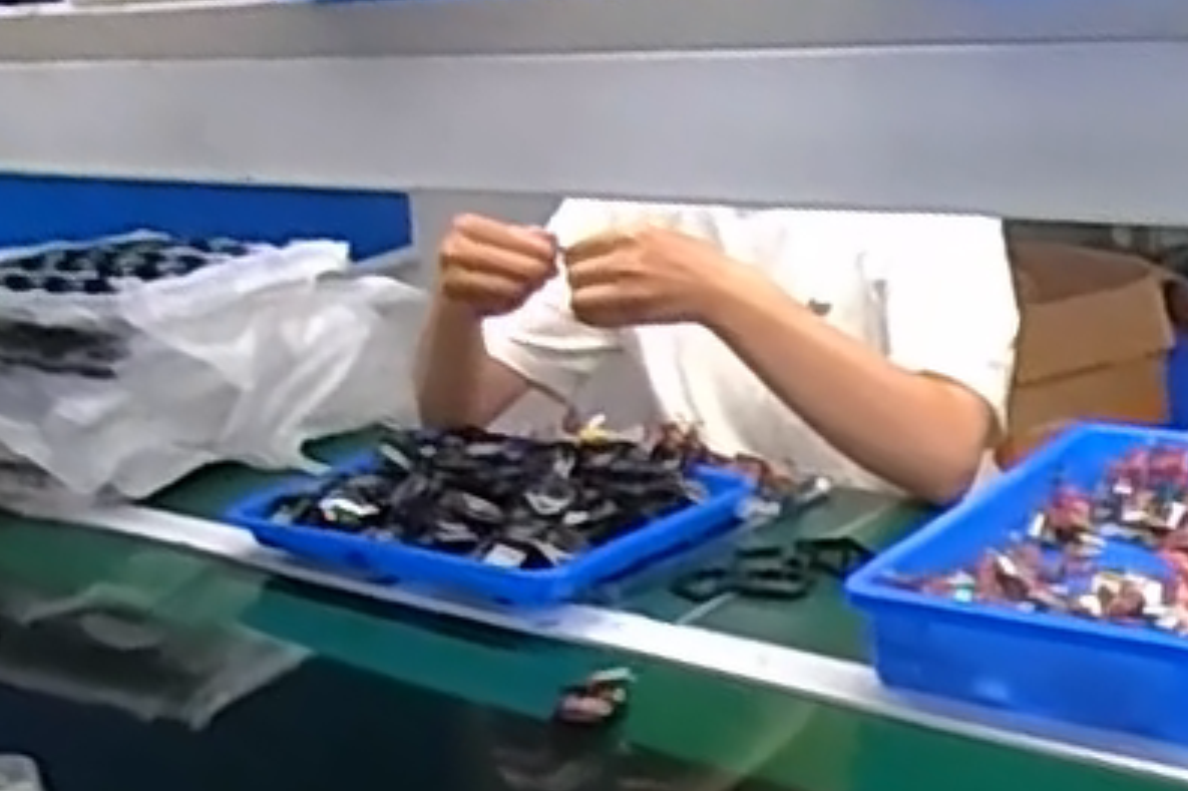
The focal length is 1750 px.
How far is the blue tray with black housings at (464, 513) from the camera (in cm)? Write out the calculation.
Edge pixels: (233, 516), (748, 516)
True size ≈ 36.2 cm
Size in pixels = 748 - 233 = 515 px
Distance from the camera = focal length · true size / size in pixels = 1750 · 36.2 / 515 = 123.0 cm
